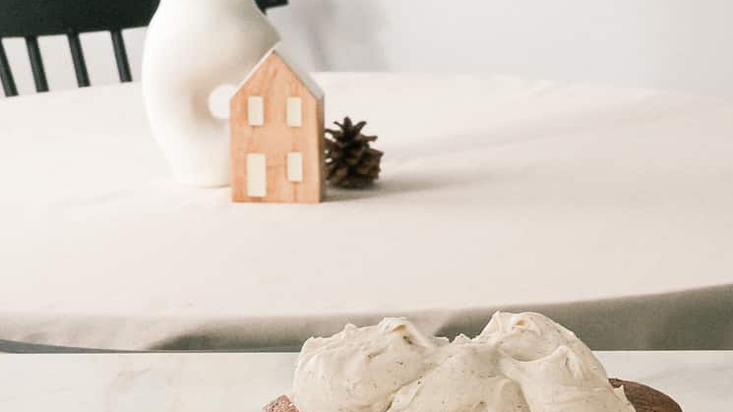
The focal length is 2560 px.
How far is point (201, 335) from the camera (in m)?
1.847
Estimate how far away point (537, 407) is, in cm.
126.2
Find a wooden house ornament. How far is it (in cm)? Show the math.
Location: (277, 133)
Edges: (277, 44), (277, 203)
Apparent size = 203 − 44 = 159 px
Real size ≈ 13.6 cm
Depth = focal length × real size ÷ apparent size = 2560 × 13.6 ÷ 159 = 219.0 cm
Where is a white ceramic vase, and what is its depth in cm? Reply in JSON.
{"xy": [200, 73], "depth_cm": 223.2}
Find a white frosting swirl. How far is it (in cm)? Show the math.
Location: (461, 380)
Edges: (293, 374), (620, 386)
Apparent size = √((620 − 293)² + (386 − 374)²) = 327 px
Real size ≈ 16.2 cm
Depth = focal length × real size ÷ apparent size = 2560 × 16.2 ÷ 327 = 126.8 cm
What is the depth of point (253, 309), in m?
1.866
